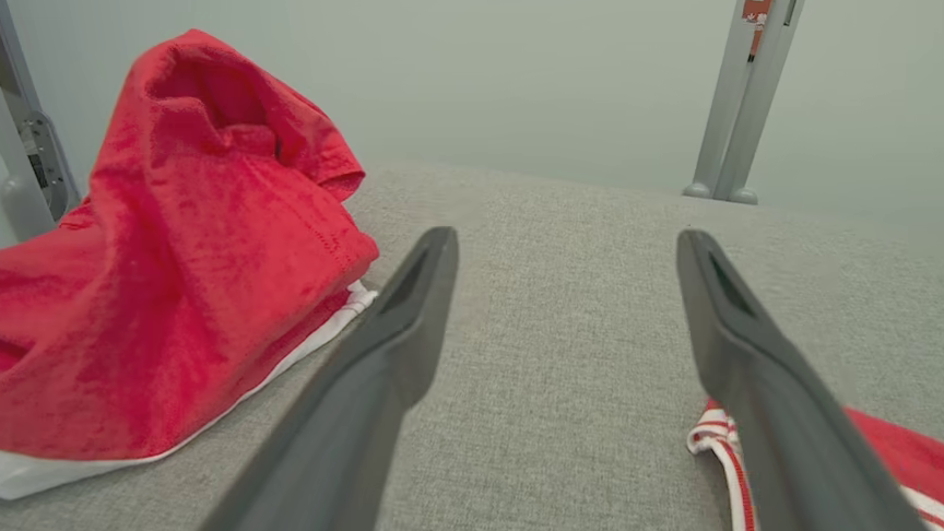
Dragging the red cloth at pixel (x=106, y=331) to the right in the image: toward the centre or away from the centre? toward the centre
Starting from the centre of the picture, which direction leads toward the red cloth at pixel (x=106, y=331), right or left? left
